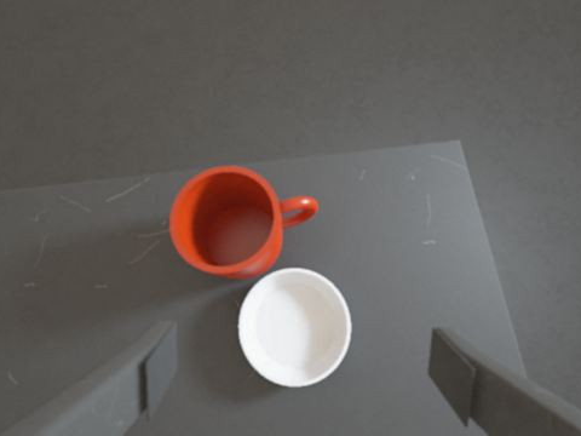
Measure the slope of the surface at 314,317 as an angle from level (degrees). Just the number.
0

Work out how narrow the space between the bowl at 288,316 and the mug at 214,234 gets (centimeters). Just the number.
0.7

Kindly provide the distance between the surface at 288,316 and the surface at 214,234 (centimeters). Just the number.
10.4

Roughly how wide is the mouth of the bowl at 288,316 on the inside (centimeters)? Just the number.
8.7

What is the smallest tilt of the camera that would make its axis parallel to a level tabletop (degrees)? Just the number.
73

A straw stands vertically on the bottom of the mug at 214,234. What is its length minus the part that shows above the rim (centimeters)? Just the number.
7.1

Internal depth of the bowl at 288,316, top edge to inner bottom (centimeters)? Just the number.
1.8

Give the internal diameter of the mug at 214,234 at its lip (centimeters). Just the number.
7.4

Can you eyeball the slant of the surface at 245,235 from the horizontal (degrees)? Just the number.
0

